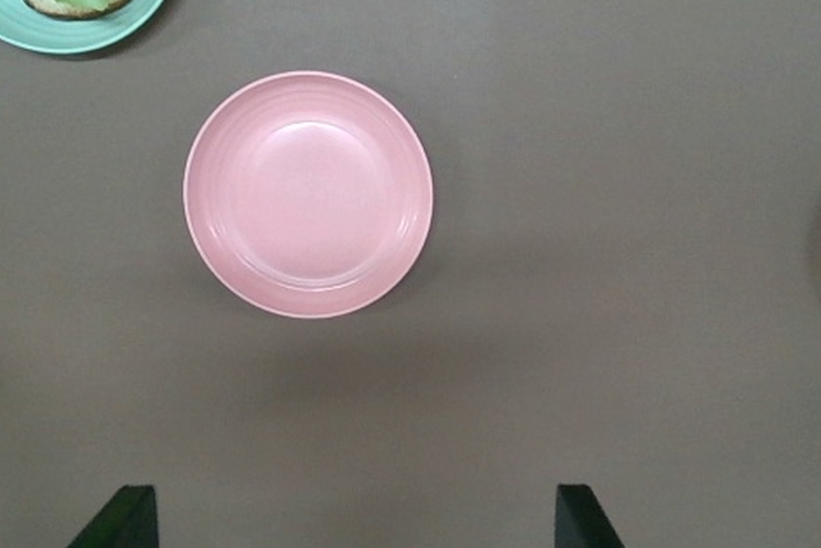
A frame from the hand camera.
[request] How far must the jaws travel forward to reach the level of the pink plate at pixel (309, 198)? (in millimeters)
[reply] Around 403 mm.
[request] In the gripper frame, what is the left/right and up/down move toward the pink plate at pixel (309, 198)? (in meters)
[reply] Left: 0.066 m / up: 0.066 m.
